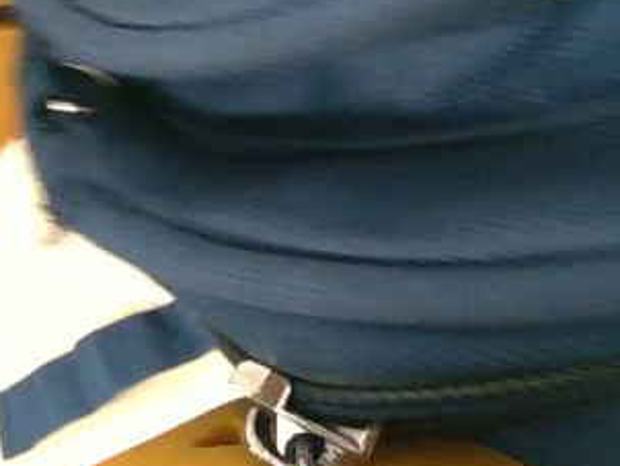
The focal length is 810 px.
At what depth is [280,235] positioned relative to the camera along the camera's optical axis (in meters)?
0.07

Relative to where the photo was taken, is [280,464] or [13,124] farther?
[13,124]

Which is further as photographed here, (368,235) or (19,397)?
(19,397)

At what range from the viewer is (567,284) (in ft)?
0.21

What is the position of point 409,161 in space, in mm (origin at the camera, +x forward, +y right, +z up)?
(73, 9, 7)

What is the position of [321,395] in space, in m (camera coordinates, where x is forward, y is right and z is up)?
(0.074, 0.001, -0.014)

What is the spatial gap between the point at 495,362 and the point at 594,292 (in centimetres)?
1.0

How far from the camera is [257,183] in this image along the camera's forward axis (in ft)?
0.25

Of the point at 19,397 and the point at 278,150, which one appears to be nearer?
the point at 278,150

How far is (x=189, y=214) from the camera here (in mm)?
77

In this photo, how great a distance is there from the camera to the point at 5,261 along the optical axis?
332 mm

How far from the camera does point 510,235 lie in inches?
2.62

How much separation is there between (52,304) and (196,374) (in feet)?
0.25

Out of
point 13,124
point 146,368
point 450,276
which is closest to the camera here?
point 450,276

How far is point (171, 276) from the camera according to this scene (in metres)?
0.08

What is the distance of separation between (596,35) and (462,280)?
0.89 inches

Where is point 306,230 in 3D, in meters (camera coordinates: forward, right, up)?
(0.072, 0.000, 0.000)

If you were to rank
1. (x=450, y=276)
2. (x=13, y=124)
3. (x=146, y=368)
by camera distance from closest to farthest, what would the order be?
(x=450, y=276), (x=13, y=124), (x=146, y=368)

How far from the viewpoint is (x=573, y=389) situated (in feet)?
0.23

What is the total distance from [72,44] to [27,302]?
25.5 centimetres

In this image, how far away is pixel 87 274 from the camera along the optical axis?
30.5 centimetres
